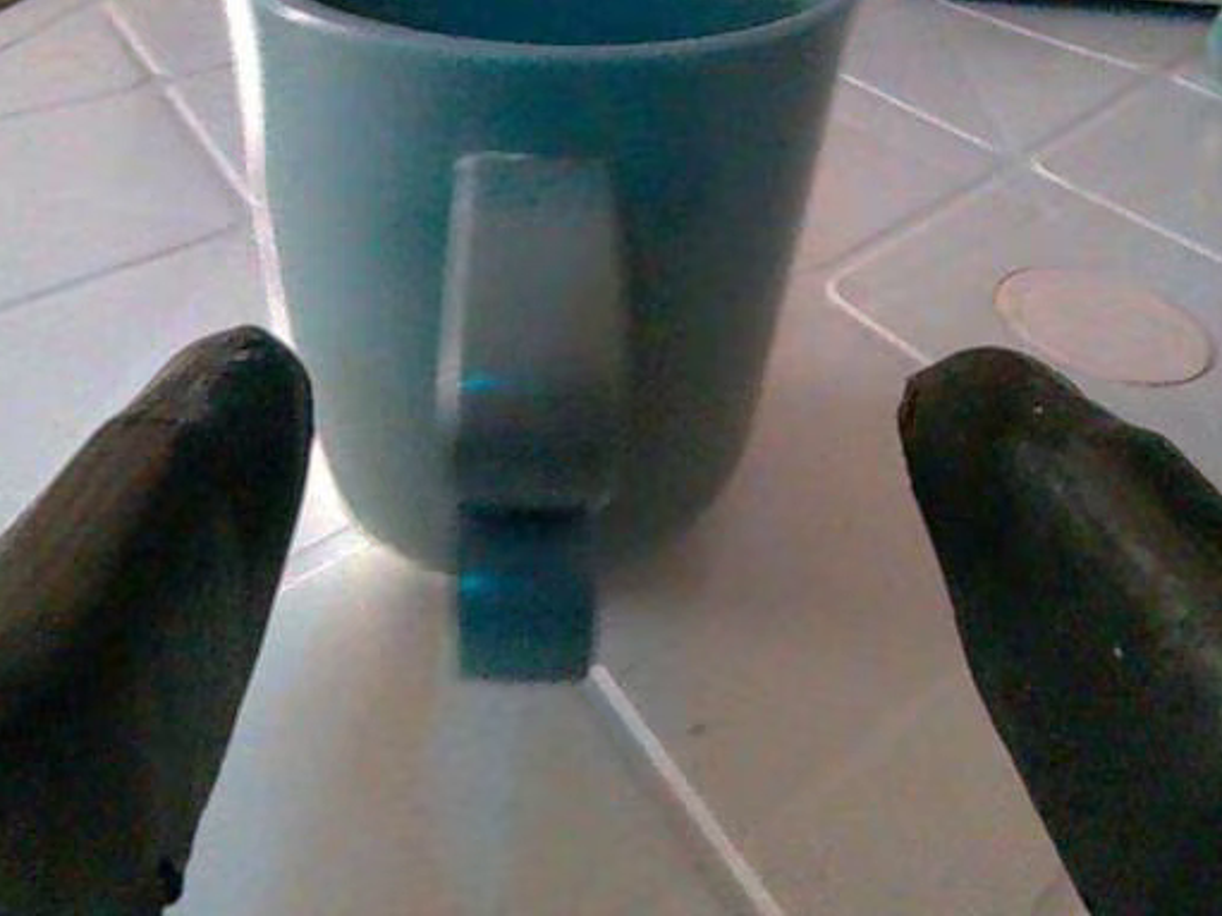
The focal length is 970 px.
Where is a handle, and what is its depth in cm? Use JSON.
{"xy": [529, 343], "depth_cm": 8.0}
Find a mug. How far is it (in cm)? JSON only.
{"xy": [536, 104], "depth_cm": 9.6}
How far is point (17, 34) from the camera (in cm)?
33.6
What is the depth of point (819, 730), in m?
0.127
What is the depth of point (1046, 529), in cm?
7.5
